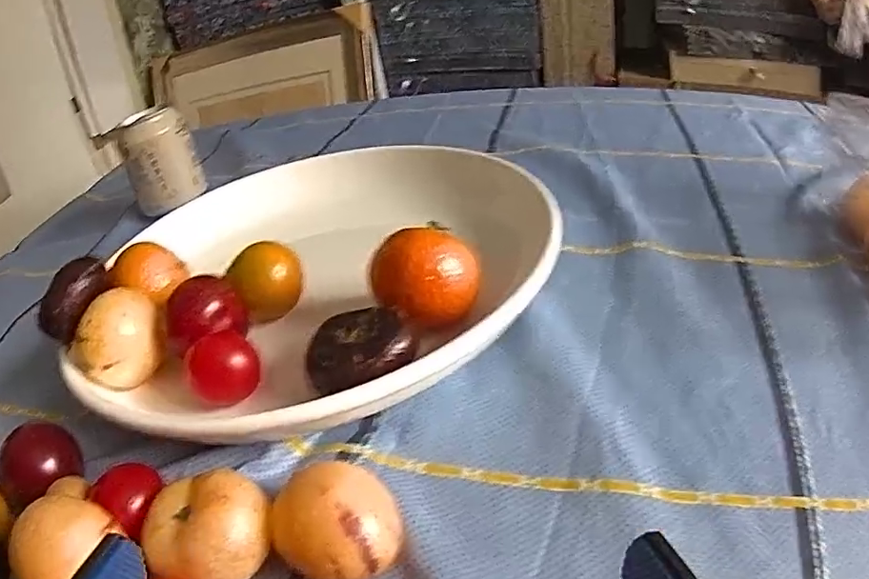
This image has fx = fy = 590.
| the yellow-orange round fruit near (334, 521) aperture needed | 4.0cm. |
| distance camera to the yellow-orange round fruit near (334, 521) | 16.3cm. |
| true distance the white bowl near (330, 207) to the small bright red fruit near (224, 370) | 18.2cm. |
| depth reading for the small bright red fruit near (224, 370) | 22.4cm. |
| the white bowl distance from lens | 36.8cm. |
